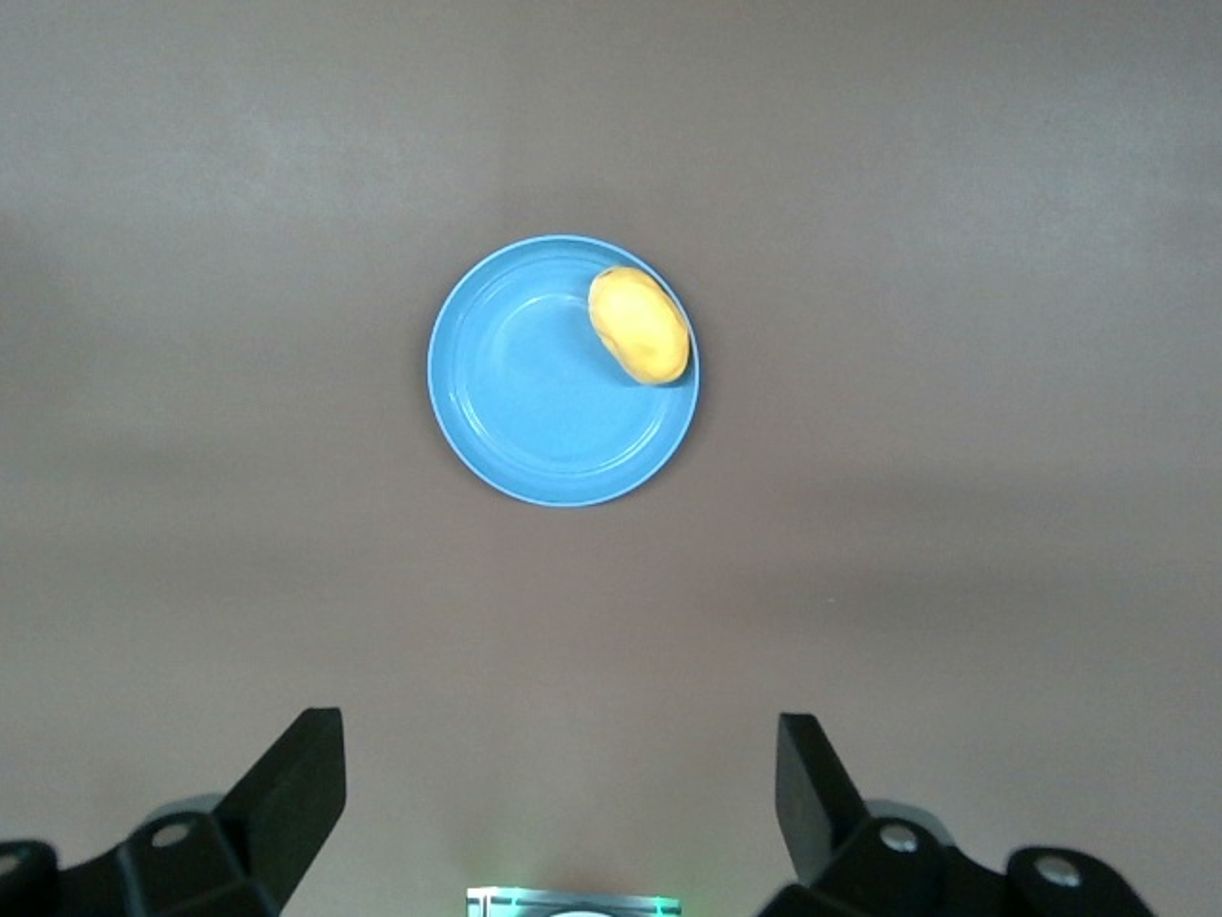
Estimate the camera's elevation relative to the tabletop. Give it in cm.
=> 56.2 centimeters.
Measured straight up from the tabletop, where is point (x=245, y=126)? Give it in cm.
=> 0.0 centimeters.
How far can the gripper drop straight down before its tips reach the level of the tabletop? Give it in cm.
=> 41.4 centimeters.
